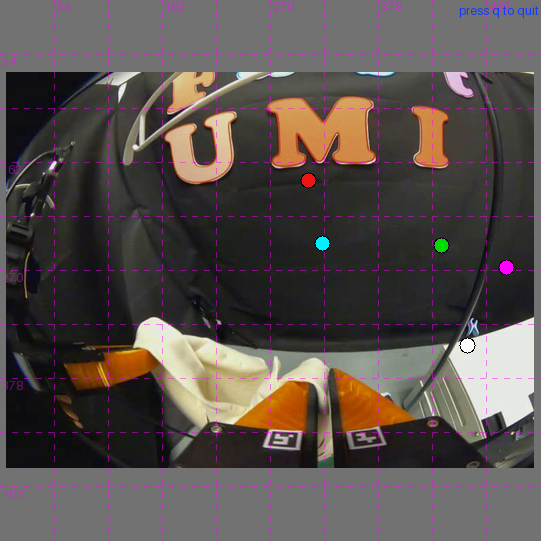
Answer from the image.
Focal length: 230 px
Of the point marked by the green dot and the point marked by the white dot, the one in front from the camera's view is the point marked by the white dot.
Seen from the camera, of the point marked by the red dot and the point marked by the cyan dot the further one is the point marked by the cyan dot.
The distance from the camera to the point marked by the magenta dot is 0.73 m.
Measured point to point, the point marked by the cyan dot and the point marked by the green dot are 0.56 m apart.
